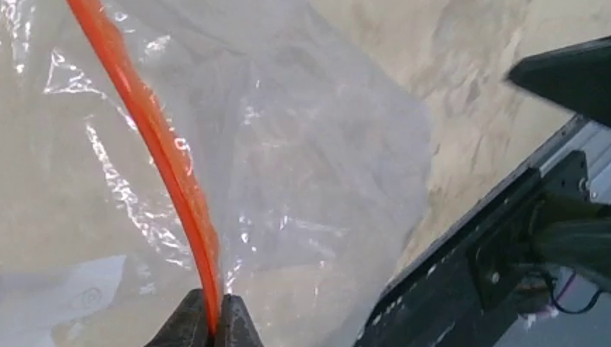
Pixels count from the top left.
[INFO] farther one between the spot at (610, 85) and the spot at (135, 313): The spot at (135, 313)
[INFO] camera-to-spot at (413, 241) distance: 492mm
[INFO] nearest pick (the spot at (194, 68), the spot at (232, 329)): The spot at (232, 329)
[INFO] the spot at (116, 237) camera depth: 316mm
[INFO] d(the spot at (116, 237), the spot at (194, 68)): 102mm
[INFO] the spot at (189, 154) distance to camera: 340mm
